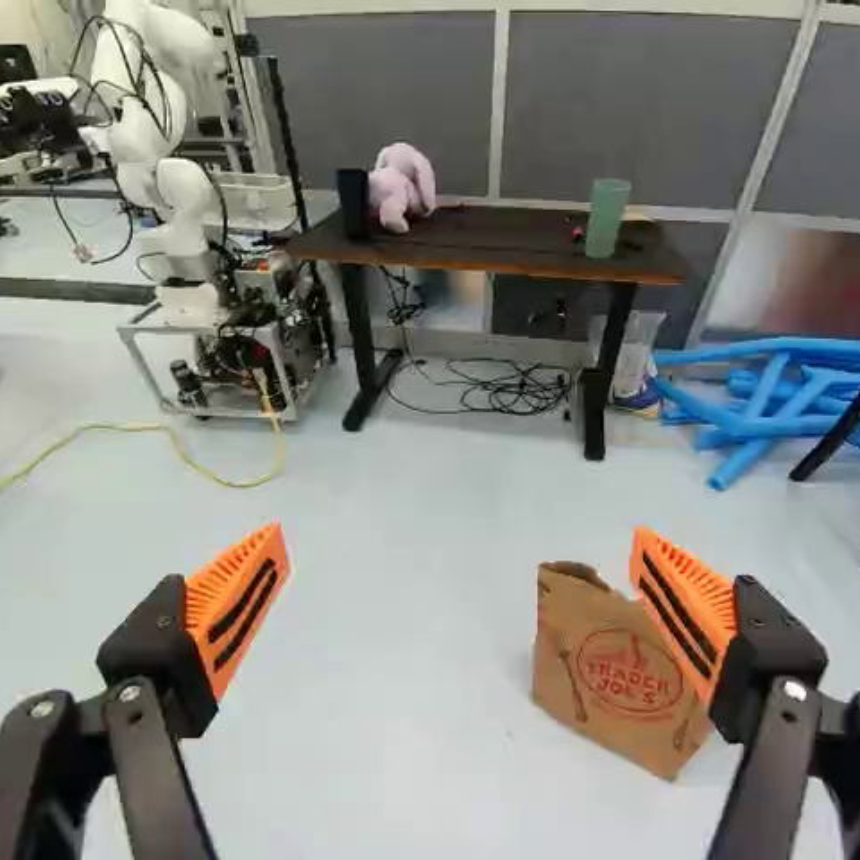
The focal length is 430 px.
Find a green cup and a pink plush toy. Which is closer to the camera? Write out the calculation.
Green cup: pixel (608, 219), depth ≈ 103.8 cm
Pink plush toy: pixel (404, 189), depth ≈ 124.7 cm
Compare the depths: 103.8 < 124.7
Closer: green cup
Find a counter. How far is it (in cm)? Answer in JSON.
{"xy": [498, 237], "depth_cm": 126.2}
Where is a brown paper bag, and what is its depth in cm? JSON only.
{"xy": [590, 667], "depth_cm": 78.6}
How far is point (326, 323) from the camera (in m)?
1.76
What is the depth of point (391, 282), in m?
1.63
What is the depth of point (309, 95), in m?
1.45
